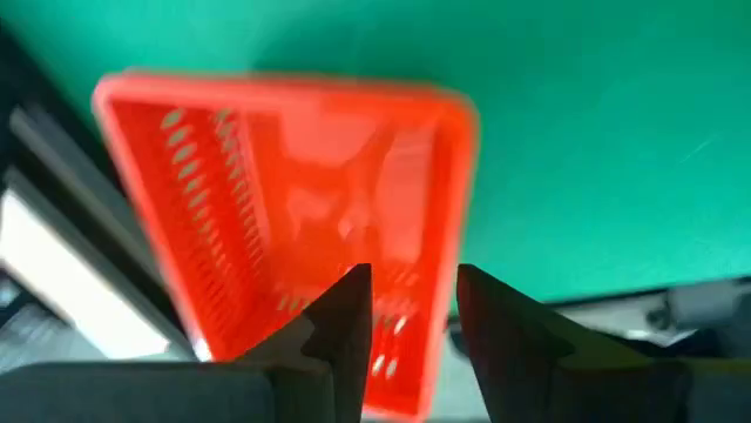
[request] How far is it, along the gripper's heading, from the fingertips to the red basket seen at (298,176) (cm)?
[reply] About 8.4 centimeters, forward only.
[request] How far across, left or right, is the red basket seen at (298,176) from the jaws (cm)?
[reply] Close to 4.9 centimeters to the left.
